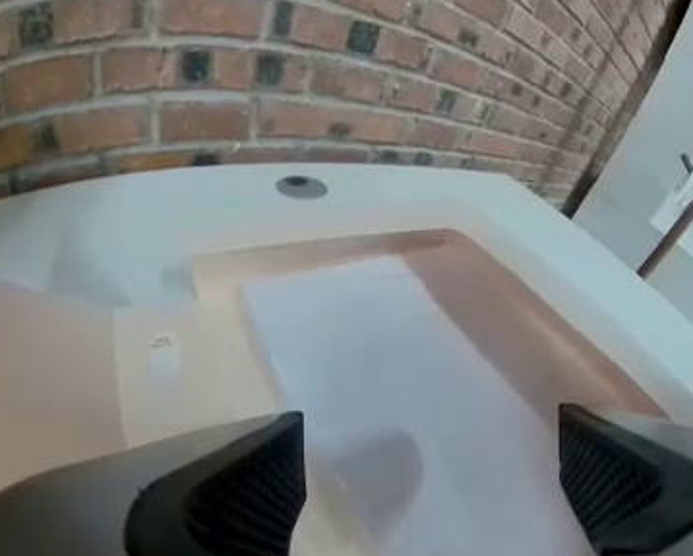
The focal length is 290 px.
What distance is there between the surface at (262, 338) and the sheet seen at (401, 396) (cm)? Number only. 9.3
What is the depth value of the surface at (417, 310) (cm)? Number only. 22.1
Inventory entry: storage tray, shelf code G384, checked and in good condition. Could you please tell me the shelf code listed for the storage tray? The shelf code listed for the storage tray is G384.
How far into the scene is the surface at (233, 405), counting from the camera (cm)? Number only. 15.5
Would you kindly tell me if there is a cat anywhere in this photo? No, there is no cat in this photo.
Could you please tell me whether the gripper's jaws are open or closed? The gripper's jaws are open, with a wide gap between them.
How far is the sheet seen at (401, 396) from where the picture was taken (cm)? Number only. 16.9
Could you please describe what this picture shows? Two dark, ridged gripper fingertips hang over a pale surface with a whitish rectangular area and a brownish border, with a brick wall behind it.
